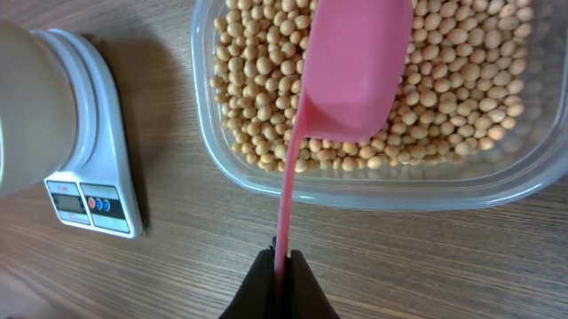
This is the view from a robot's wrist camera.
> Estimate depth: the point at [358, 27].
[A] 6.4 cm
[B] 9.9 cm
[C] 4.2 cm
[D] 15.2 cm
B
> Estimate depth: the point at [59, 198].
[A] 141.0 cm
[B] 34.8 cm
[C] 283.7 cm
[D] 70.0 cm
B
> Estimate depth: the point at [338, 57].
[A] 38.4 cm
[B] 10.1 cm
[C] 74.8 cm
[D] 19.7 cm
B
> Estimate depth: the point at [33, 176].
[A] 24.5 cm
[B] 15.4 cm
A
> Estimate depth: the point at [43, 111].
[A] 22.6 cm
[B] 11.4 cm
A
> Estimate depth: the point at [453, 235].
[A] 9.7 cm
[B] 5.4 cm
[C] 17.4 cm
C
